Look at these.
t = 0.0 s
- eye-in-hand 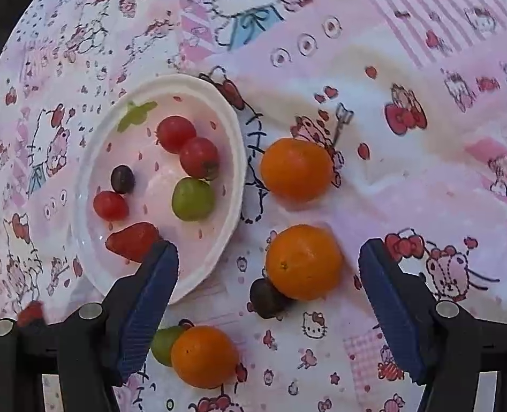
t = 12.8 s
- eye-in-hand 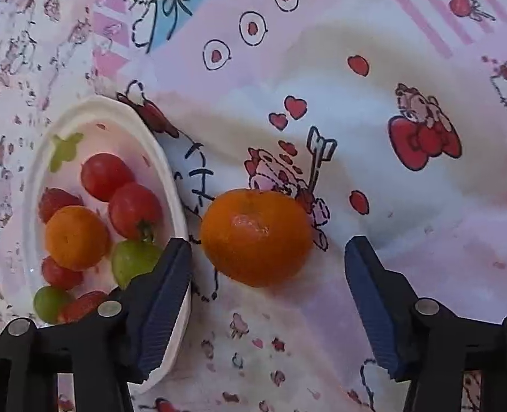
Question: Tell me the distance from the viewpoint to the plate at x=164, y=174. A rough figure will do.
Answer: 6 inches

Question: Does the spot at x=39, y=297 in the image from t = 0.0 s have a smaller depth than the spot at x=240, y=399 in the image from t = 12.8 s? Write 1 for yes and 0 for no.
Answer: 0

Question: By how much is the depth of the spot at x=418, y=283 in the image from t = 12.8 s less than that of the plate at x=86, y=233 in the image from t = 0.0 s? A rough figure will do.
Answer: 7 inches

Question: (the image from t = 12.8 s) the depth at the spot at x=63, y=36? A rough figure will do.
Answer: 10 inches

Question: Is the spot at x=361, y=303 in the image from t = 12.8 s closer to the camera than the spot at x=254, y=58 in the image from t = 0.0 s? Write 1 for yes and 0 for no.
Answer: 1

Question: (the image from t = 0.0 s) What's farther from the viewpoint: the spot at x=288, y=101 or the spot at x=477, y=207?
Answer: The spot at x=288, y=101

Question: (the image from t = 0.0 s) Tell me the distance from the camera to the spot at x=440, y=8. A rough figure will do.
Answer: 6 inches

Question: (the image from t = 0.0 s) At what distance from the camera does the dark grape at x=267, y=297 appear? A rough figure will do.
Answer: 8 inches

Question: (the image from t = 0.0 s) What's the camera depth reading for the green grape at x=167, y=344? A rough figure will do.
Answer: 9 inches

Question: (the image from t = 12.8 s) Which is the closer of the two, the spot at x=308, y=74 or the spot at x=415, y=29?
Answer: The spot at x=415, y=29

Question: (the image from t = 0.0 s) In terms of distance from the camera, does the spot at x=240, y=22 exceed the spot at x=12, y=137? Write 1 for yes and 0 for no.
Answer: 0

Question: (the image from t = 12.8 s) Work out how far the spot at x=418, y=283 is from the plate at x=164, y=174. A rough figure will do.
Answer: 5 inches

